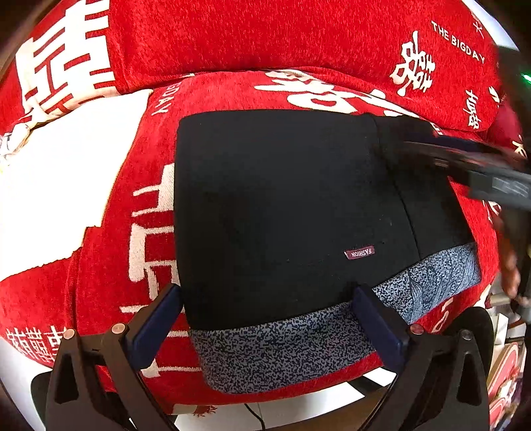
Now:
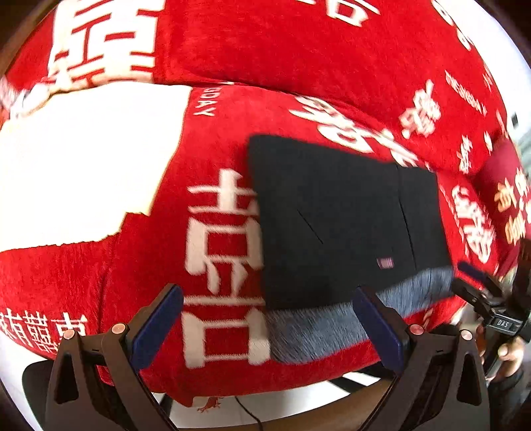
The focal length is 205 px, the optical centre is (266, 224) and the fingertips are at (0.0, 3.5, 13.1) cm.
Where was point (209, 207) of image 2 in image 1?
[150, 208]
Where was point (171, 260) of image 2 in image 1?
[117, 270]
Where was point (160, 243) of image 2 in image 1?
[109, 253]
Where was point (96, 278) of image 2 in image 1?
[67, 293]
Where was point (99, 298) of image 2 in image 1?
[72, 311]
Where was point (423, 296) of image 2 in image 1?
[438, 288]
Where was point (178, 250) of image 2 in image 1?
[123, 258]
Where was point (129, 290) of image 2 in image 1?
[90, 301]
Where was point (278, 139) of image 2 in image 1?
[209, 114]
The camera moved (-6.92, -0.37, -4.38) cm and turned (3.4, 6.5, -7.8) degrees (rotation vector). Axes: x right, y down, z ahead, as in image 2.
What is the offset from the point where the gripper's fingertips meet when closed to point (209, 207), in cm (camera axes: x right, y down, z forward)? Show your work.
In image 1: (150, 208)
Lens distortion: too large to triangulate
Estimated depth ~ 20.4 cm
Right of the camera ~ -5.8 cm
Down from the camera ~ -1.8 cm
Offset = (right, down, depth) - fingertips = (-5.8, -1.8, 20.4) - (0.0, 3.5, 13.1) = (-5.8, -5.3, 7.3) cm
Between the fingers? no
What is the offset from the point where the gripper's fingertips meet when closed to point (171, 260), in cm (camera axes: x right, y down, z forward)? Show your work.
In image 1: (117, 270)
Lens distortion: too large to triangulate
Estimated depth ~ 17.3 cm
Right of the camera ~ -8.9 cm
Down from the camera ~ 3.4 cm
Offset = (right, down, depth) - fingertips = (-8.9, 3.4, 17.3) - (0.0, 3.5, 13.1) = (-8.9, -0.1, 4.2) cm
Between the fingers? no
